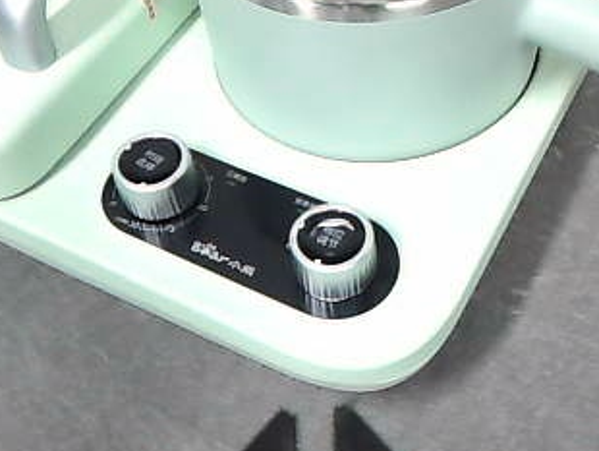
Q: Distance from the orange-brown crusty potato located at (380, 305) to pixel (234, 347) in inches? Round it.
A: I don't see any orange-brown crusty potato in this image.
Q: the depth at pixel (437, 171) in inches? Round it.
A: 15in.
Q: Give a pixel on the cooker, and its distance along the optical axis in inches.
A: (257, 291), 13in
